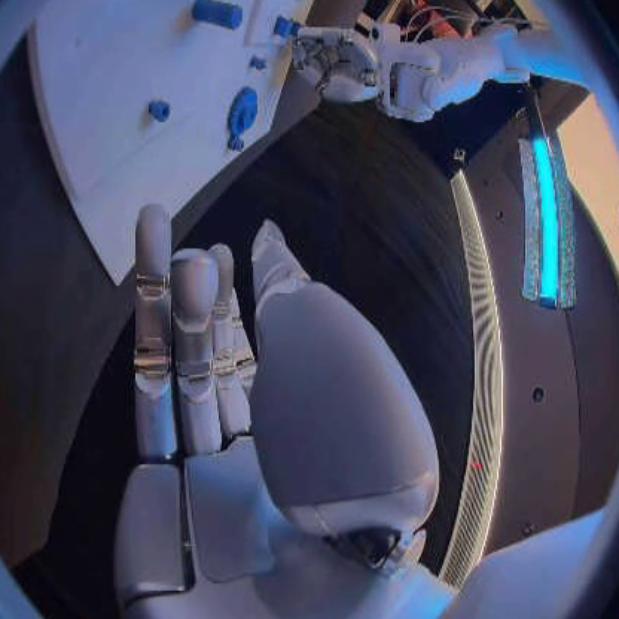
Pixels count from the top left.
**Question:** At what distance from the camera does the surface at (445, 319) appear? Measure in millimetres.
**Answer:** 1167 mm.

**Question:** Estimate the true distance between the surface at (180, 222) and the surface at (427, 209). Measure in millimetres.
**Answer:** 1901 mm.

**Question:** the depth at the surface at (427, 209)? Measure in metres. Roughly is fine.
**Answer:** 1.55 m.

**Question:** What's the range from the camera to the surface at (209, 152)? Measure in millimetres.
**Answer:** 227 mm.

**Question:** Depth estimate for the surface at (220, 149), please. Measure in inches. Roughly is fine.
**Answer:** 10 in.

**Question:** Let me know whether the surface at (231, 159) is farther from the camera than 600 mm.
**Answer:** No.

